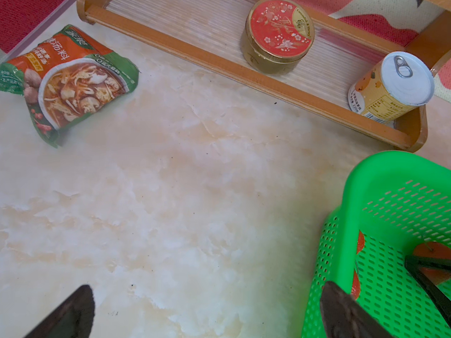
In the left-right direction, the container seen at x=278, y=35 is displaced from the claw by 10 cm to the right.
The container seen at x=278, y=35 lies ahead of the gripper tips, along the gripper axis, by 30 cm.
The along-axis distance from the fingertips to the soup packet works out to 23 cm.
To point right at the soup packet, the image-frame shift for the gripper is up.
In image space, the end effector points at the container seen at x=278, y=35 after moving up.
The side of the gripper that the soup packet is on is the left.
